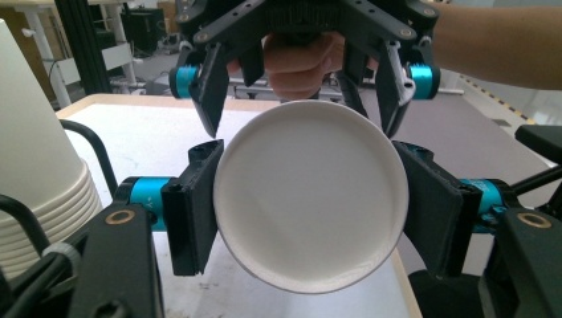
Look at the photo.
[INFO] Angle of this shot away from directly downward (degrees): 60
